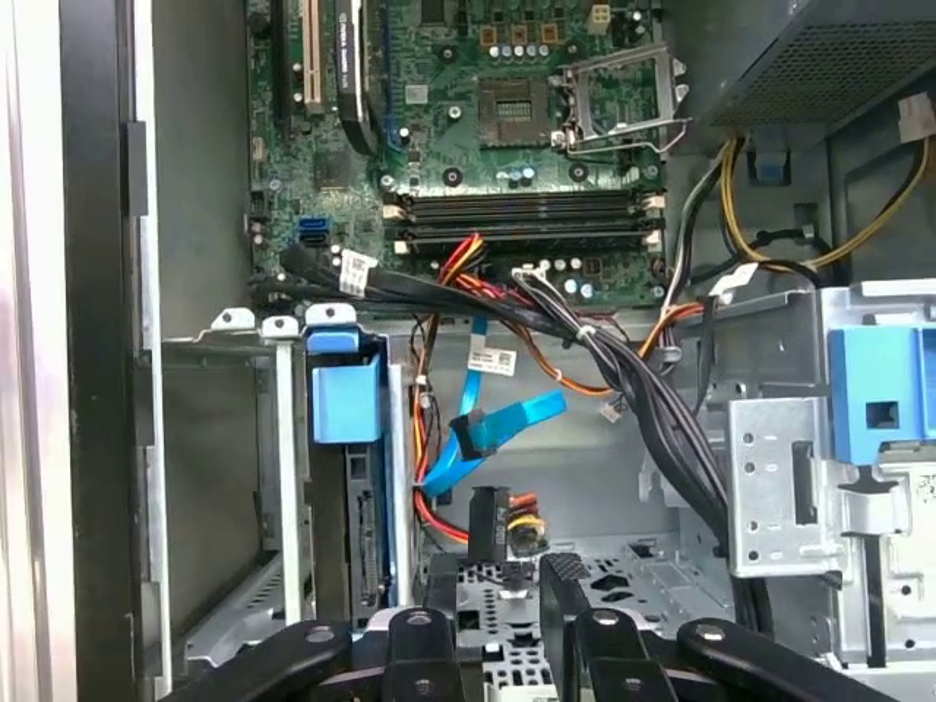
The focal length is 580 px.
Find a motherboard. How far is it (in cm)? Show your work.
Location: (417, 125)
Edges: (252, 154), (664, 154)
Span in pixels = 664 - 252 = 412 px
True span: about 24.4 cm
Depth = focal length * true span / span in pixels = 580 * 24.4 / 412 = 34.3 cm
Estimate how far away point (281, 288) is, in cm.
29.3
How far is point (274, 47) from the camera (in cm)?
34.0
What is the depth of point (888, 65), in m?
0.256
